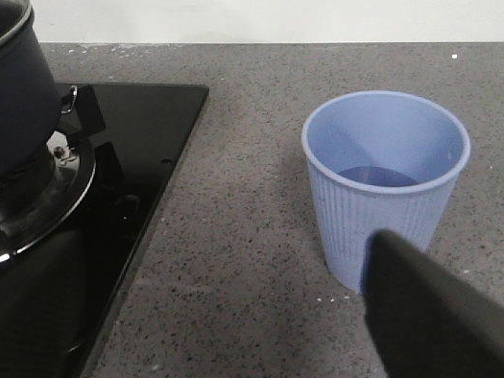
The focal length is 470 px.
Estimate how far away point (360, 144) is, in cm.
29.9
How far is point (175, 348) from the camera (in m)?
0.283
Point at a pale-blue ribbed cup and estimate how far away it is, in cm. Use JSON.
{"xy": [363, 133], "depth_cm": 29.6}
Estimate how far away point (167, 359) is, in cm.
27.9
